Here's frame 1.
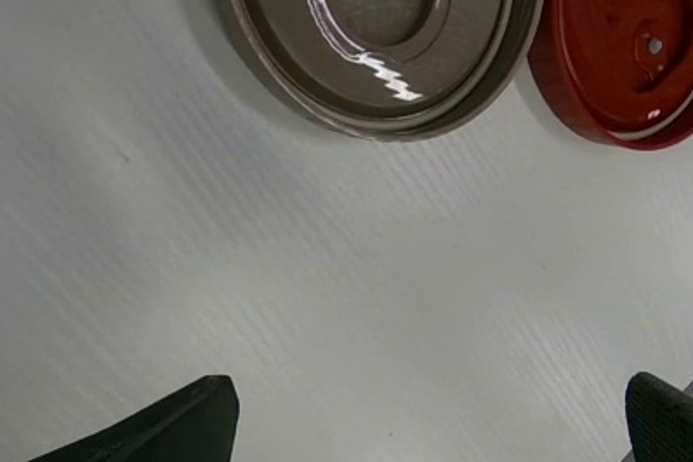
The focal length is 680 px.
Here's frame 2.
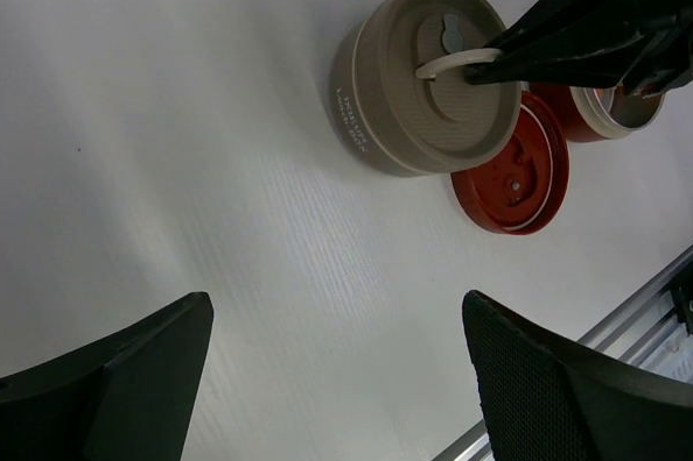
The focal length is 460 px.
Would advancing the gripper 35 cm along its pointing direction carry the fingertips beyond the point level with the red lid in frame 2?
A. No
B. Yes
B.

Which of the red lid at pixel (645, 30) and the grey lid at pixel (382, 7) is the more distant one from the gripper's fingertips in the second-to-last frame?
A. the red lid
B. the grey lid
A.

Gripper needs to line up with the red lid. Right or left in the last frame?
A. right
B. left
A.

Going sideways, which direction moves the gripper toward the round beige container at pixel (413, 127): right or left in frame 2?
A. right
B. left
A.

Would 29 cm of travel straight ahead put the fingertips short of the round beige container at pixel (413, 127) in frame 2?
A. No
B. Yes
A.

